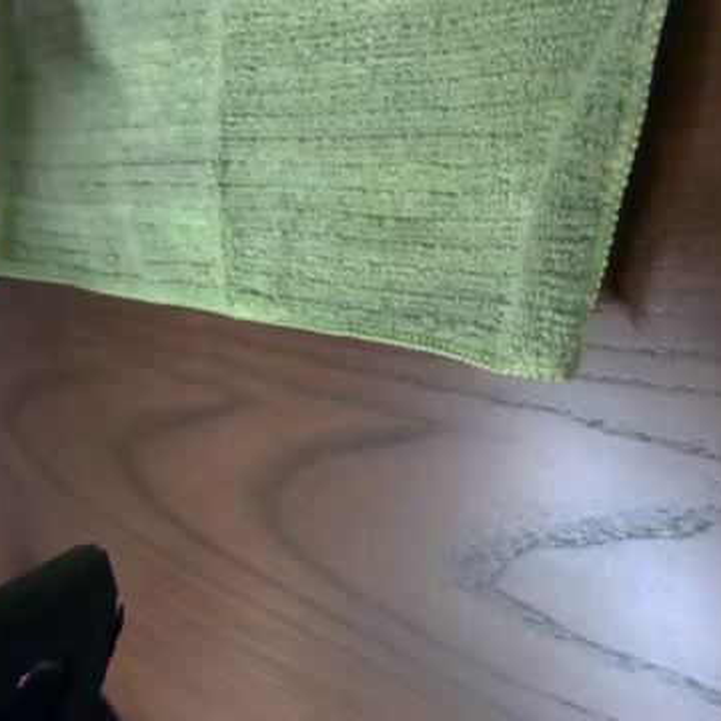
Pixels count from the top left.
Which way, up or down in the wrist camera picture, should the jaws move so they point straight at the cloth at x=331, y=167?
Answer: Up.
From the wrist camera, does the cloth at x=331, y=167 show up left or right of the gripper?
Answer: Left.
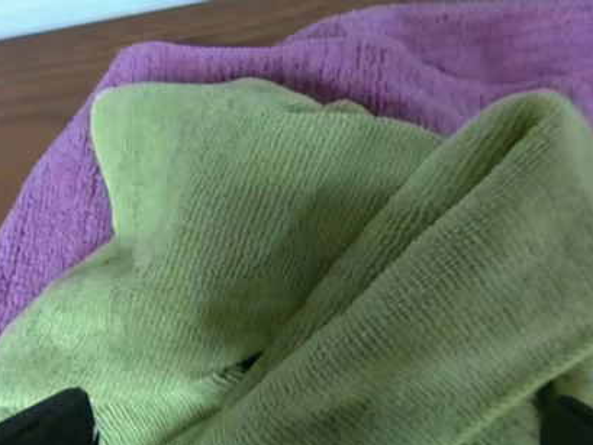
Which way, up or down in the wrist camera picture, should the jaws move so they point straight at the cloth at x=274, y=260?
Answer: Up.
From the wrist camera, does the cloth at x=274, y=260 show up left or right of the gripper?
Answer: Left.
